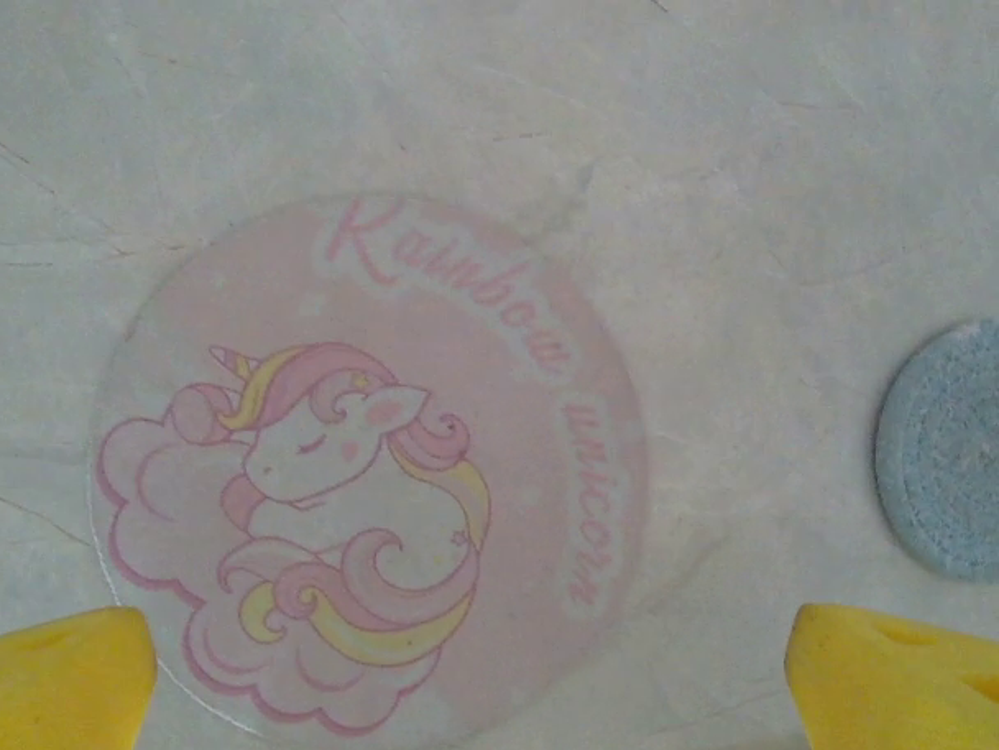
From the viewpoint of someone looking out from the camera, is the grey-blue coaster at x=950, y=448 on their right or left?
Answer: right
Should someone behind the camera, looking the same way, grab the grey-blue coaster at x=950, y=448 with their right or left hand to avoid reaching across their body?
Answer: right
